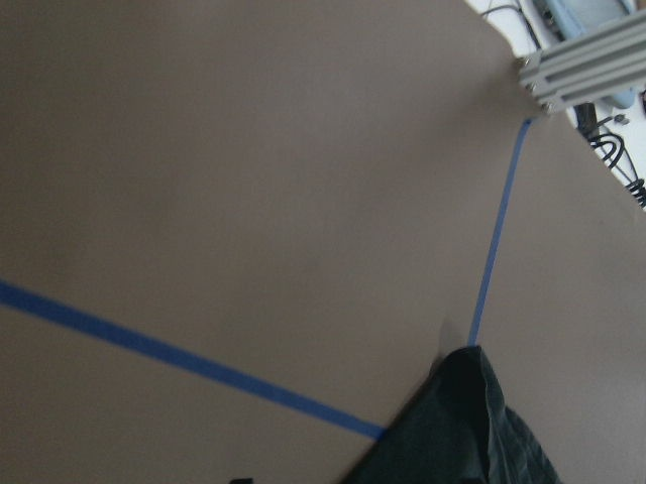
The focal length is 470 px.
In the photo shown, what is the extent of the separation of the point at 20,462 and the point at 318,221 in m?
0.21

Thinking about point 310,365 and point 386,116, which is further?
point 386,116

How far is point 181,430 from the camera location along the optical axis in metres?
0.25

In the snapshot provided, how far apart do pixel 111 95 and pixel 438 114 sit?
263mm

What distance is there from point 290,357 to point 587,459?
1.274ft

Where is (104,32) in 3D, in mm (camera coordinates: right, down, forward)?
(-117, -114, 251)

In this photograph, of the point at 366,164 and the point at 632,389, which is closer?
the point at 366,164

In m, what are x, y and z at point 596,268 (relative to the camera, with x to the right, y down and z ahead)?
(0.316, 0.028, 0.543)

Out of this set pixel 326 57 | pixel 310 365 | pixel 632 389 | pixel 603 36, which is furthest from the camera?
pixel 632 389

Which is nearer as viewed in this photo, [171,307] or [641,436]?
[171,307]

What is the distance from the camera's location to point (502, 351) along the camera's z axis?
42.5cm

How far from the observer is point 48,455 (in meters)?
0.22

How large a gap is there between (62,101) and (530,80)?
1.379ft

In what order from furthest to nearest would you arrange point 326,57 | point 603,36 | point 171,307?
point 603,36, point 326,57, point 171,307

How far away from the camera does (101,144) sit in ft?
0.80

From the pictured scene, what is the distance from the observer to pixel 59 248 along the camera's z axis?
0.750ft

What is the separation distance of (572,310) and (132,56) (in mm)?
476

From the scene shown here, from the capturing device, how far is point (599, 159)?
22.68 inches

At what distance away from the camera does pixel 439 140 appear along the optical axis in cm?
39.8

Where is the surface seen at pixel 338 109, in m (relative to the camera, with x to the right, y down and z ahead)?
(0.011, -0.098, 0.339)

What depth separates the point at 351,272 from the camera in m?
0.33

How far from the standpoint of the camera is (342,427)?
316mm

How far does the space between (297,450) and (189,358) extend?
9.4cm
